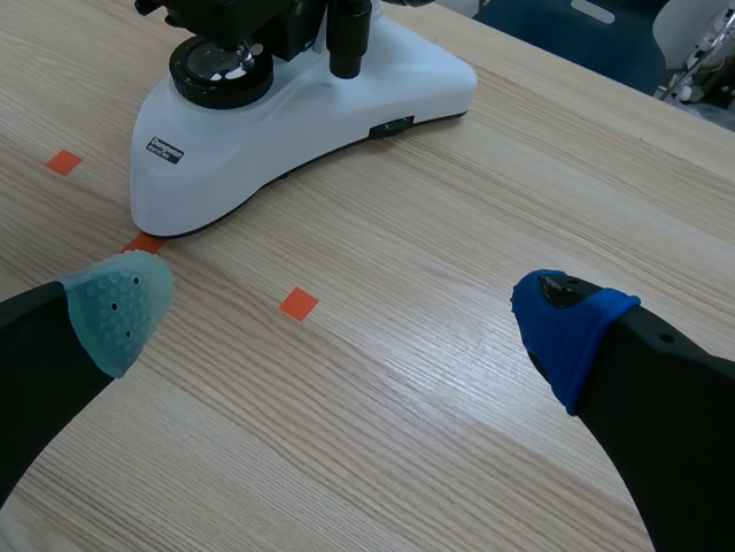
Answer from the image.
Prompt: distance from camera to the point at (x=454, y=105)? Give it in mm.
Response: 387

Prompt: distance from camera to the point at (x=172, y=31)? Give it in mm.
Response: 424

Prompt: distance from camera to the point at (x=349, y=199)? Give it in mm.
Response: 351

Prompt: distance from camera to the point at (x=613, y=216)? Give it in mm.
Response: 373

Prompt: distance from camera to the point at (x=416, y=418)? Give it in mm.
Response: 276

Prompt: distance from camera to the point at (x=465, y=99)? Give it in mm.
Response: 389

